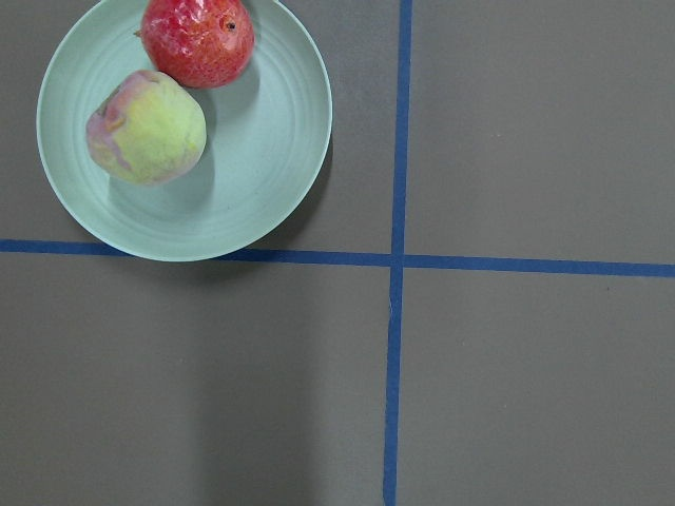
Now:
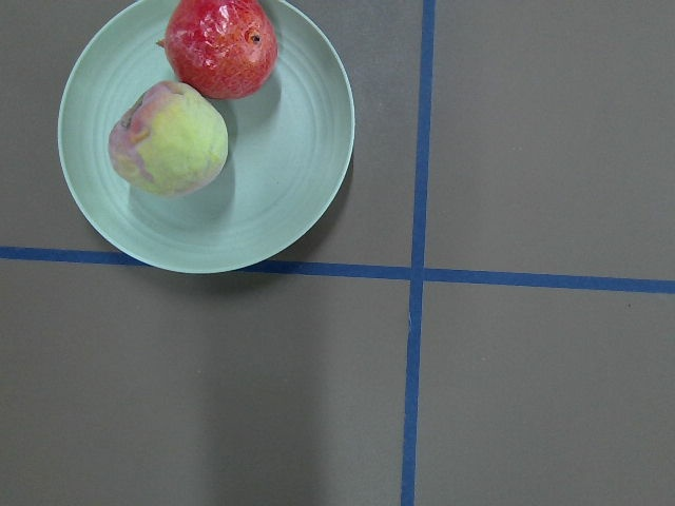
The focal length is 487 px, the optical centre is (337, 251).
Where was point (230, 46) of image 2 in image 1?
[205, 34]
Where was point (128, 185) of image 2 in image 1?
[107, 175]
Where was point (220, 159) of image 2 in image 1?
[198, 147]
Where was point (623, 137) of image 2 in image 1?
[601, 122]
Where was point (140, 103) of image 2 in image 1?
[116, 92]
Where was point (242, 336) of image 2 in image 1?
[223, 325]
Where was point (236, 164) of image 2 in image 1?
[216, 154]
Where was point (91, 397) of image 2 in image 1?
[73, 388]
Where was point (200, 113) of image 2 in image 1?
[176, 101]
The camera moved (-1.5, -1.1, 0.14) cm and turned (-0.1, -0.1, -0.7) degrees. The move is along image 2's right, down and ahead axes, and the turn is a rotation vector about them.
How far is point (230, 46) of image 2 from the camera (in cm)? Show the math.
Match in image 1: (205, 34)
Lens distortion: small
Corrected for the turn = (205, 34) rotated by (0.1, 0.1, 0.7) degrees = (208, 31)
Parallax in x = 208 − 230 = -22 px
Pixels from centre = 208 − 337 = -129 px
Depth = (focal length × move right − pixels from centre × move ahead) / parallax = (487 × (-1.5) − (-129) × 0.14) / (-22) = (-730.5 − (-18.06)) / (-22) = -712.44 / (-22) = 32.4 cm
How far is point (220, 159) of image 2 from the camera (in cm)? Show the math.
Match in image 1: (198, 147)
Lens distortion: small
Corrected for the turn = (198, 147) rotated by (0.1, 0.1, 0.7) degrees = (200, 144)
Parallax in x = 200 − 220 = -20 px
Pixels from centre = 200 − 337 = -137 px
Depth = (focal length × move right − pixels from centre × move ahead) / parallax = (487 × (-1.5) − (-137) × 0.14) / (-20) = (-730.5 − (-19.18)) / (-20) = -711.32 / (-20) = 35.6 cm
